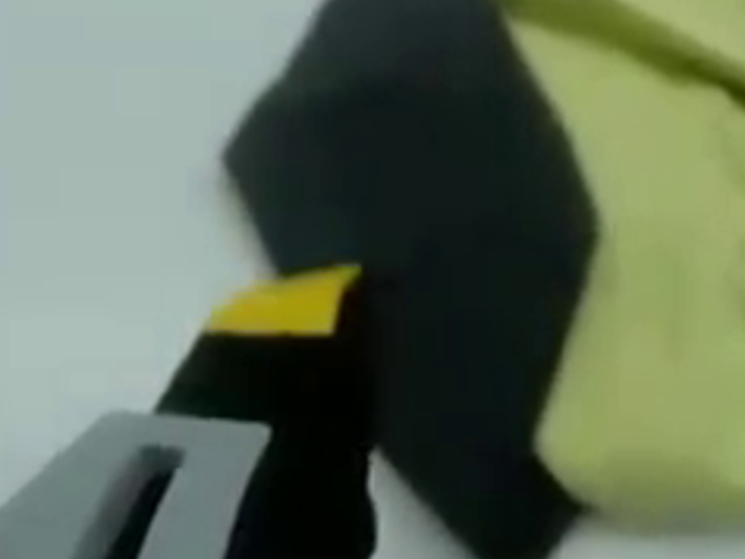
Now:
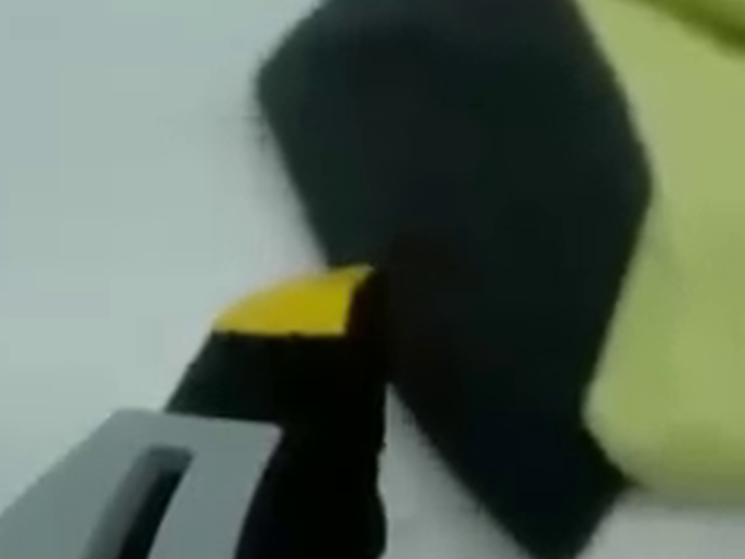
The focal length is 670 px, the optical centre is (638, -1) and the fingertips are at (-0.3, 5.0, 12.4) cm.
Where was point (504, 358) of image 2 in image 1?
[462, 389]
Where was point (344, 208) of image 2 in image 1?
[308, 257]
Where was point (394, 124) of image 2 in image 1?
[350, 177]
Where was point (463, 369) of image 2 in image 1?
[423, 400]
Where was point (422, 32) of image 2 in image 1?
[374, 87]
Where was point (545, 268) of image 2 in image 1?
[496, 304]
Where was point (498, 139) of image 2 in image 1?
[446, 184]
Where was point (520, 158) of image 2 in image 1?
[468, 201]
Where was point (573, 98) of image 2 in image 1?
[520, 138]
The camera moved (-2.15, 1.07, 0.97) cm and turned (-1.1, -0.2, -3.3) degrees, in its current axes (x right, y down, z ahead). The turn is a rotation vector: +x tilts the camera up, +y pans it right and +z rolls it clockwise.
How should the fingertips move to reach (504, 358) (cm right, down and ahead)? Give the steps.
In image 1: (462, 389)
Lens distortion: too large to triangulate
Depth ~ 14.5 cm
Right of the camera ~ -3.3 cm
Down from the camera ~ 8.9 cm
Offset = (right, down, depth) - fingertips = (-3.3, 8.9, 14.5) - (-0.3, 5.0, 12.4) = (-3.0, 3.9, 2.1) cm
Would closing now pinch that exact spot? no
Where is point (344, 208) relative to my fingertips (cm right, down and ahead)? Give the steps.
In image 1: (308, 257)
Lens distortion: too large to triangulate
Depth ~ 15.7 cm
Right of the camera ~ -7.7 cm
Down from the camera ~ 5.5 cm
Offset = (right, down, depth) - fingertips = (-7.7, 5.5, 15.7) - (-0.3, 5.0, 12.4) = (-7.4, 0.5, 3.3) cm
Would closing now pinch that exact spot? no
